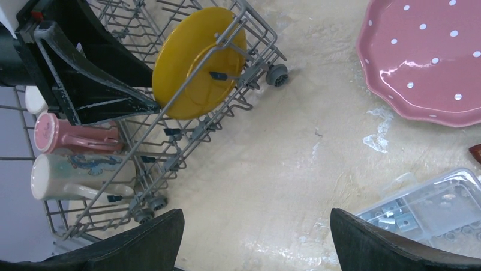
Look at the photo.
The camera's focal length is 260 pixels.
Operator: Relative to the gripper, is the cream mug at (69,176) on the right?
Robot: nope
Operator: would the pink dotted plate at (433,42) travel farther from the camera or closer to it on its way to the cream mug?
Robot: farther
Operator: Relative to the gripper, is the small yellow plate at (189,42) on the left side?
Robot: yep
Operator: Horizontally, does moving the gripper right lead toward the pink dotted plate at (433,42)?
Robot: yep
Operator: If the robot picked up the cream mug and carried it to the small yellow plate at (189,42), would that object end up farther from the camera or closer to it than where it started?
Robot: closer
